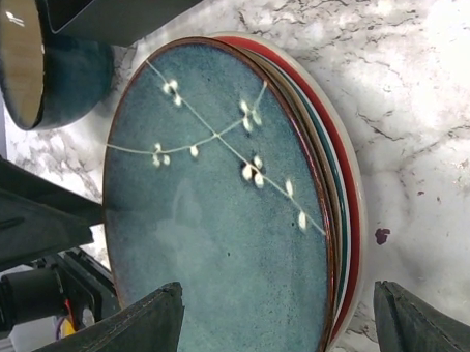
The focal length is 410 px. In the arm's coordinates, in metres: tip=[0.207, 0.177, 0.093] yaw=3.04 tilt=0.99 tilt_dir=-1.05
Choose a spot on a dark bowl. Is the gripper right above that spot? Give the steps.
Dark bowl: at (55, 77)
Spot straight below the gripper: (318, 280)
Gap right in the image ≈ -0.253 m
Gap up in the image ≈ 0.126 m
Image right, in the arm's axes = (cos(yaw), sin(yaw)) = (cos(3.04), sin(3.04)) = (-0.995, 0.101)
Image up, in the arm's axes = (-sin(yaw), cos(yaw)) = (-0.101, -0.995)
Move = gap right × image right + gap up × image up = -0.253 × (-0.995, 0.101) + 0.126 × (-0.101, -0.995) = (0.239, -0.151) m
Target = tip + move = (0.207, 0.177) + (0.239, -0.151) = (0.446, 0.026) m
Distance to move = √(0.239² + (-0.151)²) = 0.283 m
Lined up (within 0.02 m)? 0.283 ≥ 0.02, so no
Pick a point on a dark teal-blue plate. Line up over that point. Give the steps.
Dark teal-blue plate: at (217, 209)
Spot straight below the gripper: (318, 280)
Gap right in the image ≈ -0.075 m
Gap up in the image ≈ 0.027 m
Image right, in the arm's axes = (cos(yaw), sin(yaw)) = (cos(3.04), sin(3.04)) = (-0.995, 0.101)
Image up, in the arm's axes = (-sin(yaw), cos(yaw)) = (-0.101, -0.995)
Move = gap right × image right + gap up × image up = -0.075 × (-0.995, 0.101) + 0.027 × (-0.101, -0.995) = (0.072, -0.034) m
Target = tip + move = (0.207, 0.177) + (0.072, -0.034) = (0.279, 0.143) m
Distance to move = √(0.072² + (-0.034)²) = 0.080 m
Lined up already (within 0.02 m)? 0.080 ≥ 0.02, so no
